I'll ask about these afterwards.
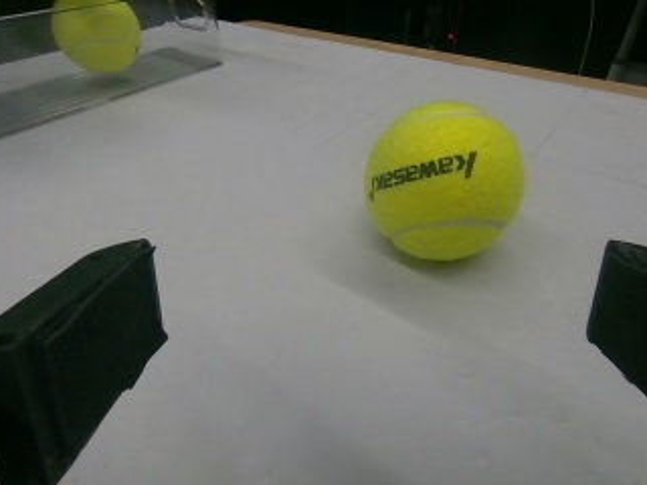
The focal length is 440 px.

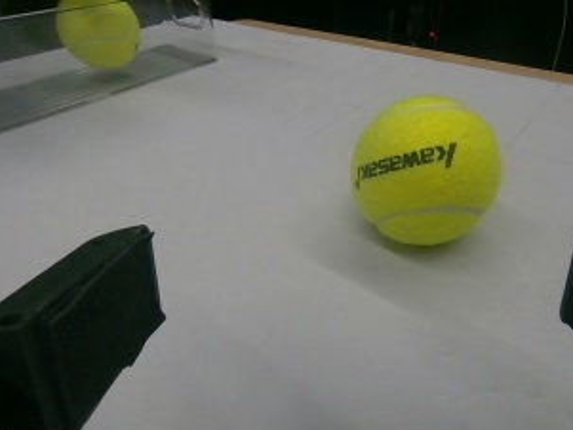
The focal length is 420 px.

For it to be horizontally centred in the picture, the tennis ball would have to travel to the left.
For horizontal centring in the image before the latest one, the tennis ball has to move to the left.
